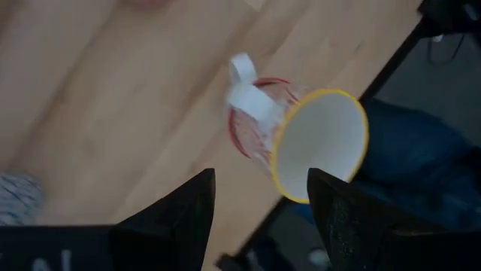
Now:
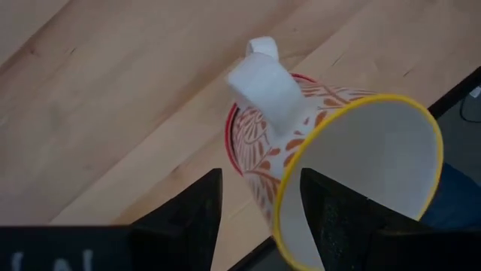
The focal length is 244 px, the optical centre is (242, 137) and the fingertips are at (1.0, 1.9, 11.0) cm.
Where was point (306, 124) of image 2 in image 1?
[280, 117]
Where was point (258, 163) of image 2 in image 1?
[256, 143]
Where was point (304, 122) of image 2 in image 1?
[278, 116]
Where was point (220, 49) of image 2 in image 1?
[209, 58]
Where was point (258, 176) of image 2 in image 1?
[258, 153]
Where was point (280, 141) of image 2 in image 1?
[266, 129]
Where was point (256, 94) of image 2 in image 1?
[247, 107]
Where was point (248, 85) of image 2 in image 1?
[242, 104]
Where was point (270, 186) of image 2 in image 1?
[268, 155]
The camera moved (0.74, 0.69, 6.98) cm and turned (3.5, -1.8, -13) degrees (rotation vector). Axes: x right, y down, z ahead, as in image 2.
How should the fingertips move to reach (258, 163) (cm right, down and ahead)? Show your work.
Match in image 1: (256, 143)
Lens distortion: small
Without the rotation = (256, 143) rotated by (-3.5, 1.8, 13) degrees = (260, 162)
Parallax in x = 260 − 258 = 2 px, too small to triangulate
Estimated depth ≈ 11.5 cm
Right of the camera = (x − centre x) × depth ÷ focal length = (258 − 242) × 11.5 ÷ 244 = 0.8 cm
Down from the camera = (y − centre y) × depth ÷ focal length = (163 − 137) × 11.5 ÷ 244 = 1.2 cm
From the fingertips = (right, down, depth) − fingertips = (0.8, 1.2, 11.5) − (1.0, 1.9, 11.0) = (-0.2, -0.7, 0.5) cm
Between the fingers? maybe
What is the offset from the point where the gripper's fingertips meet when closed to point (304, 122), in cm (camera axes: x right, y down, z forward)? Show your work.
Match in image 1: (278, 116)
Lens distortion: small, but the shift is too small to rely on once the turn is undone
Estimated depth ≈ 9.7 cm
Right of the camera = (x − centre x) × depth ÷ focal length = (304 − 242) × 9.7 ÷ 244 = 2.5 cm
Down from the camera = (y − centre y) × depth ÷ focal length = (122 − 137) × 9.7 ÷ 244 = -0.6 cm
From the fingertips = (right, down, depth) − fingertips = (2.5, -0.6, 9.7) − (1.0, 1.9, 11.0) = (1.5, -2.5, -1.3) cm
Between the fingers? no
